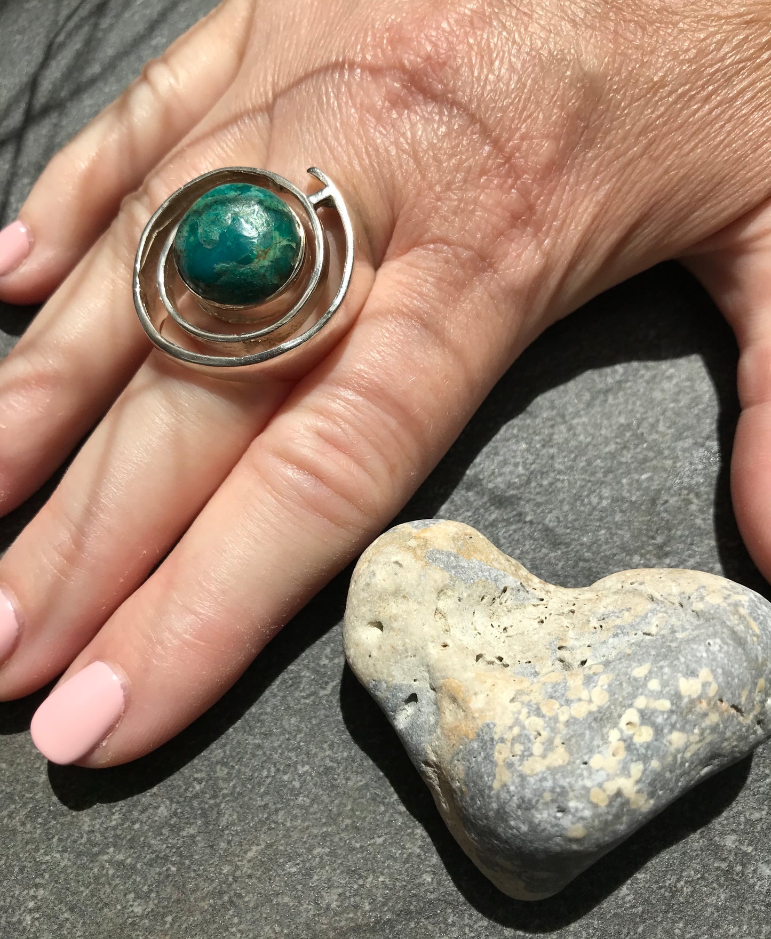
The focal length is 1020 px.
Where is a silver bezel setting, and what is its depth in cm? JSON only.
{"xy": [263, 314], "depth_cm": 14.1}
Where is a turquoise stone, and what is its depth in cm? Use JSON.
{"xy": [238, 244], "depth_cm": 13.2}
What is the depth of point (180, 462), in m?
0.147
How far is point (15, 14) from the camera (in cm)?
19.2
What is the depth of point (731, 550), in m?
0.150
